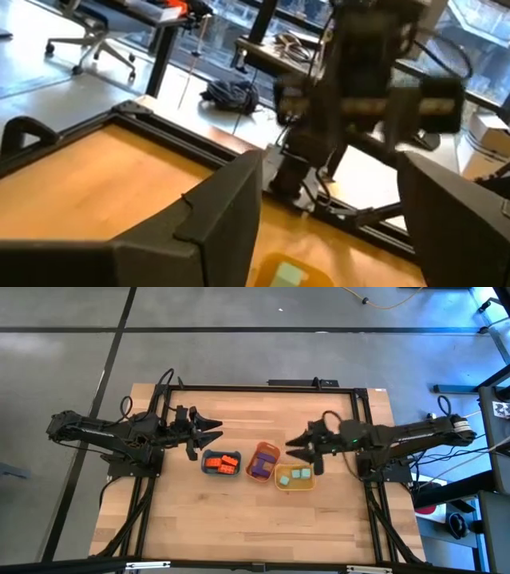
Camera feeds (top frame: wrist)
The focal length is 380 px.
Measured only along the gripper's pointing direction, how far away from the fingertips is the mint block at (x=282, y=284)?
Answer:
The mint block at (x=282, y=284) is 26.5 cm ahead.
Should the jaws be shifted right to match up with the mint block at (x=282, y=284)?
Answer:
No
